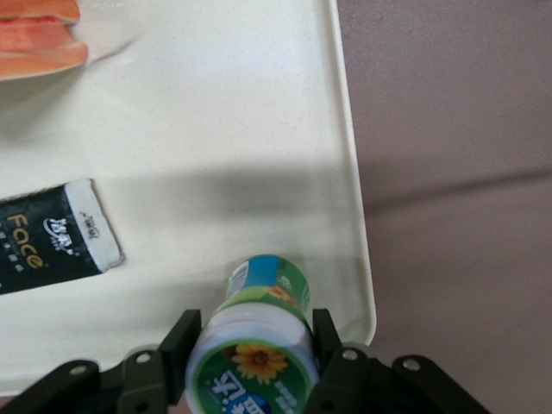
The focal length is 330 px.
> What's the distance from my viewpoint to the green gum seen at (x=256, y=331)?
0.124 meters
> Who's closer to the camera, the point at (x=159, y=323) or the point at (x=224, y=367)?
the point at (x=224, y=367)
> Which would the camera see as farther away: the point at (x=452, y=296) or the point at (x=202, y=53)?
the point at (x=452, y=296)
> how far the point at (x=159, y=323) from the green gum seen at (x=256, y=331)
0.128 meters
